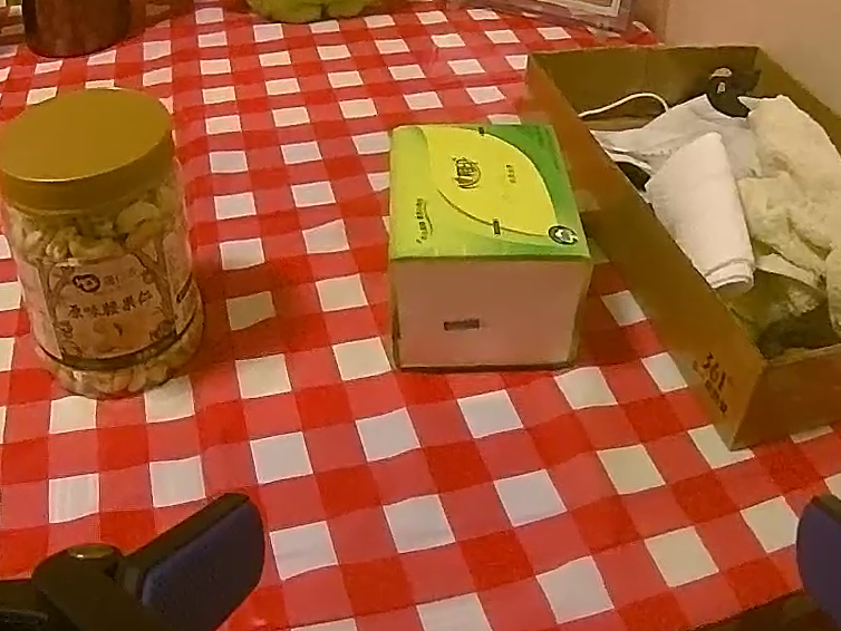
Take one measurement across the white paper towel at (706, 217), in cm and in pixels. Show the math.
Actual size ≈ 4.4 cm
Edge pixels: (668, 229), (740, 207)
Size in the image = √((740 - 668)² + (229 - 207)²) = 75 px
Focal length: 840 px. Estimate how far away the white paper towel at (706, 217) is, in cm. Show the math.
Distance from the camera = focal length · actual size / size in the image = 840 · 4.4 / 75 = 49.3 cm
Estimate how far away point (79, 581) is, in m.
0.08
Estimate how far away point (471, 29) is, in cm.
79.1
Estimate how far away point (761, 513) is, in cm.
39.6
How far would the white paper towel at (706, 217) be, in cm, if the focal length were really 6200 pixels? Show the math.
Distance from the camera = focal length · actual size / size in the image = 6200 · 4.4 / 75 = 363.7 cm
